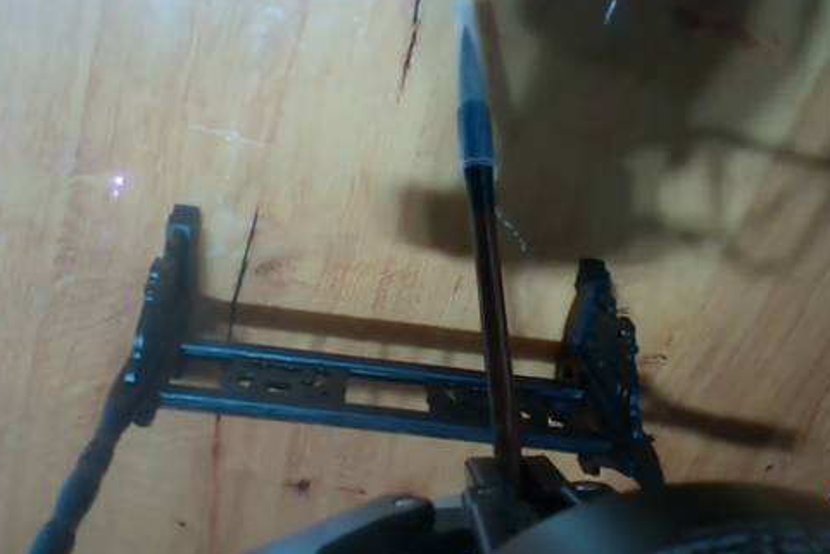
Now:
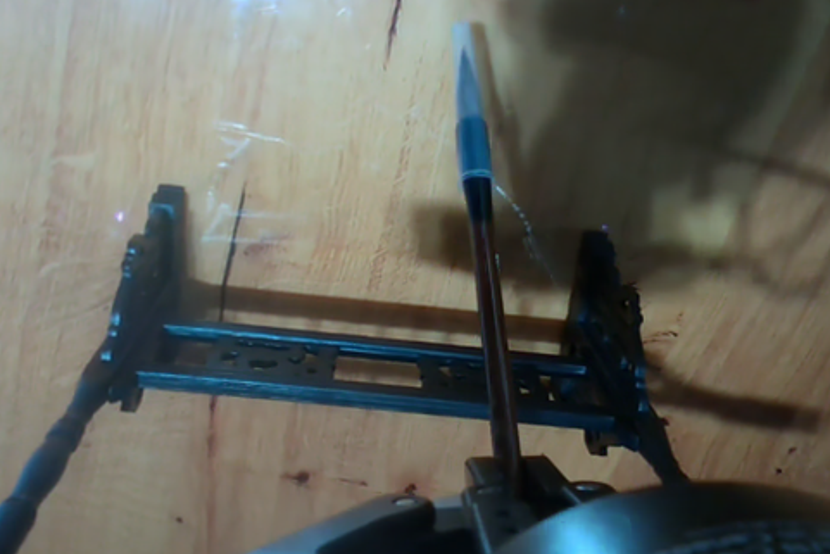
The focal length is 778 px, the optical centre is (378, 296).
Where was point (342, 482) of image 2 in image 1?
[341, 490]
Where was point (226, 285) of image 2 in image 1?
[237, 302]
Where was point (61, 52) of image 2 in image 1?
[84, 76]
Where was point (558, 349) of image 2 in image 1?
[553, 370]
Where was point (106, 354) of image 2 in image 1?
[129, 375]
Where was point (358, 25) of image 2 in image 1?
[373, 58]
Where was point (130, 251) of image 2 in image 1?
[152, 274]
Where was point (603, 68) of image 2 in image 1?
[605, 106]
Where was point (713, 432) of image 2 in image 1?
[697, 449]
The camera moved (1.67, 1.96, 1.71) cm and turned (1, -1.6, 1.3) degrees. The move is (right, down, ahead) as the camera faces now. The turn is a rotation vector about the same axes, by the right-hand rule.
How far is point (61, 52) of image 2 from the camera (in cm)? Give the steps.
Same point in image 1: (84, 76)
Lens distortion: small
With the camera's turn undone = (84, 76) rotated by (-1, 1.6, -1.3) degrees = (105, 99)
Shift in y = 99 - 52 = 47 px
Pixels from centre = 99 - 296 = -197 px
Depth = (focal length * move down - pixels from centre * move ahead) / shift = (778 * 1.96 - (-197) * 1.71) / 47 = (1524.88 - (-336.87)) / 47 = 1861.75 / 47 = 39.6 cm
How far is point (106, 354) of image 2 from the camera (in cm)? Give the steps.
Same point in image 1: (129, 375)
Lens distortion: small
With the camera's turn undone = (129, 375) rotated by (-1, 1.6, -1.3) degrees = (154, 393)
Shift in x = 154 - 106 = 48 px
Pixels from centre = 154 - 378 = -224 px
Depth = (focal length * move right - pixels from centre * move ahead) / shift = (778 * 1.67 - (-224) * 1.71) / 48 = (1299.26 - (-383.04)) / 48 = 1682.3 / 48 = 35.0 cm
